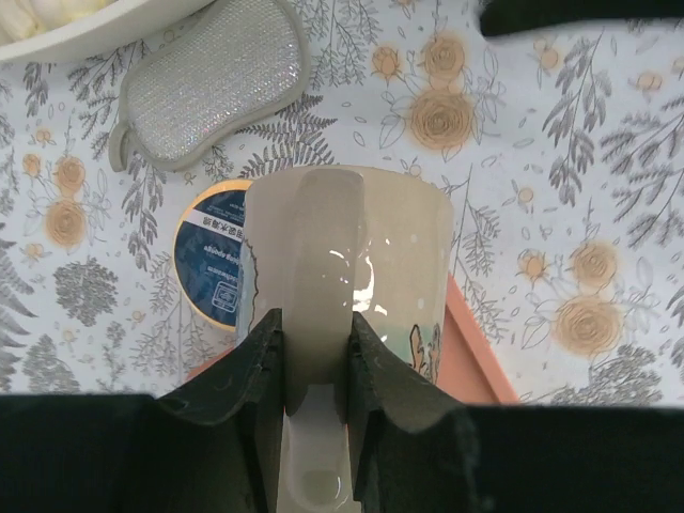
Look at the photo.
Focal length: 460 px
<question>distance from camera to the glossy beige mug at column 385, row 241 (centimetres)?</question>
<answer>~15.8cm</answer>
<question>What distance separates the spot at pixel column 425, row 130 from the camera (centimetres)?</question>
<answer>~32.3cm</answer>
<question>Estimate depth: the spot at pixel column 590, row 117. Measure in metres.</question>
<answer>~0.305m</answer>
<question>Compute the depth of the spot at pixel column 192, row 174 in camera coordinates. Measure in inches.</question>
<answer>~14.0in</answer>
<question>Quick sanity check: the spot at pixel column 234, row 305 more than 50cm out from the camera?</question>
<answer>no</answer>
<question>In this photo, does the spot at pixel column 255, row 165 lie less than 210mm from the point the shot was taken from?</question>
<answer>no</answer>
